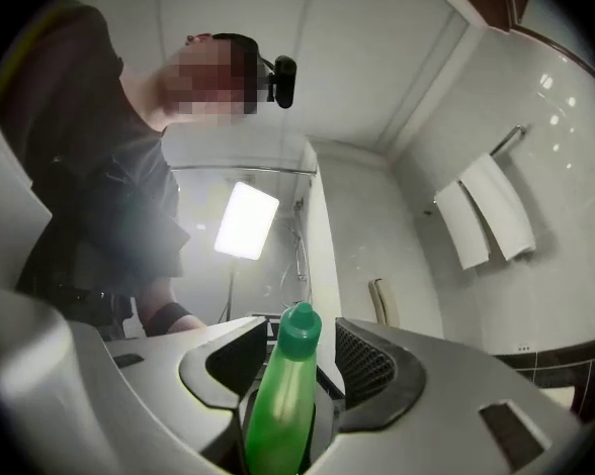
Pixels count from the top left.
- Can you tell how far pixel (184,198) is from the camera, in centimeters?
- I'd say 120.8 centimeters.
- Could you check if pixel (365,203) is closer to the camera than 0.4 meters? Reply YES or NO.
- NO
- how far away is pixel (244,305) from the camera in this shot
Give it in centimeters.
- 100.4 centimeters, roughly.
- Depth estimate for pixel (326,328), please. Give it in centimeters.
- Looks like 63.0 centimeters.
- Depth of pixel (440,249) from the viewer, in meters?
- I'd estimate 0.594 meters.
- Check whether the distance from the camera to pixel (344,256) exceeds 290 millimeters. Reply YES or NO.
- YES
